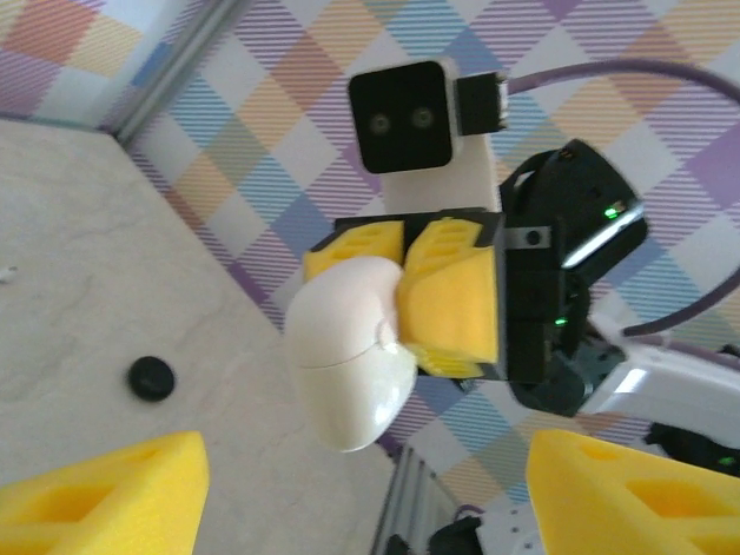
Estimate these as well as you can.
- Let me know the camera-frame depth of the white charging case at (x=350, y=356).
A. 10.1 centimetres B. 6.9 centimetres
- A. 10.1 centimetres
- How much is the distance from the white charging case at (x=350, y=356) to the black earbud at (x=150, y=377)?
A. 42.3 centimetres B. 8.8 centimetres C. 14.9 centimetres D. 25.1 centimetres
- A. 42.3 centimetres
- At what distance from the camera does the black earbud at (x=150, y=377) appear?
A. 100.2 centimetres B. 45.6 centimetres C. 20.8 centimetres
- B. 45.6 centimetres
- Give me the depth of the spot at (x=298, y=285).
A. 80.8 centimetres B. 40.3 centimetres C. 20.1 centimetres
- A. 80.8 centimetres
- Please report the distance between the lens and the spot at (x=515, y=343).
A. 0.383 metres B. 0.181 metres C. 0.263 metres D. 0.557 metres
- B. 0.181 metres
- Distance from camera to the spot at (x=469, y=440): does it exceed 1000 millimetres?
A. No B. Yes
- A. No
